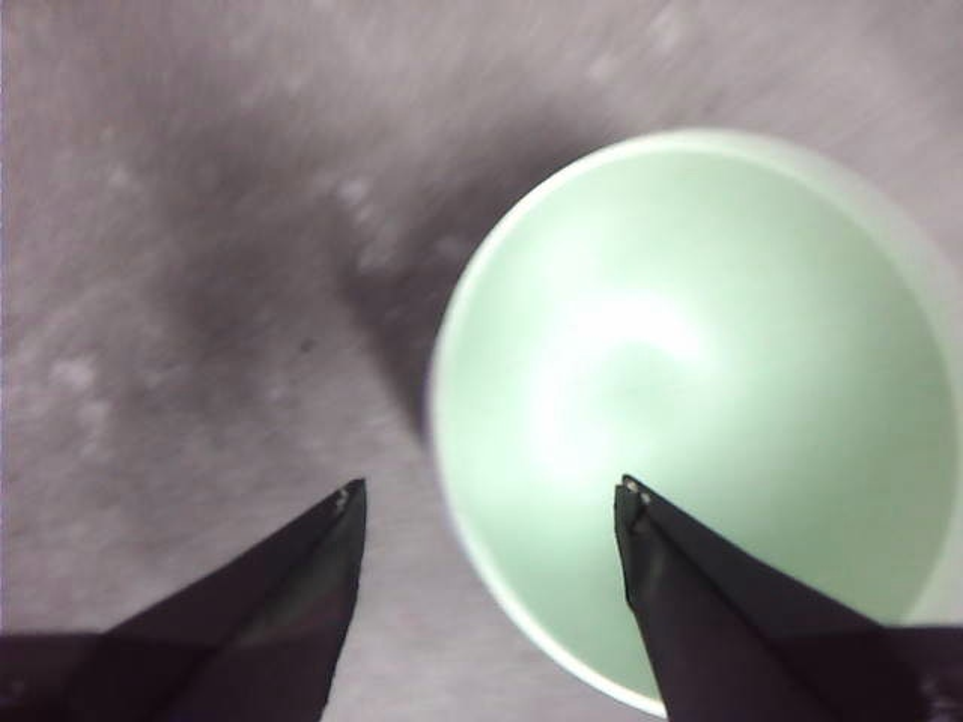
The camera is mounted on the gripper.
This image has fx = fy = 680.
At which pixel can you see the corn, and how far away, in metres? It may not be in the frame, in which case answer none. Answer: none
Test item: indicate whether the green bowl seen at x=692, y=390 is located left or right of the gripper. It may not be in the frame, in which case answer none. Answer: Pretty sure it's right.
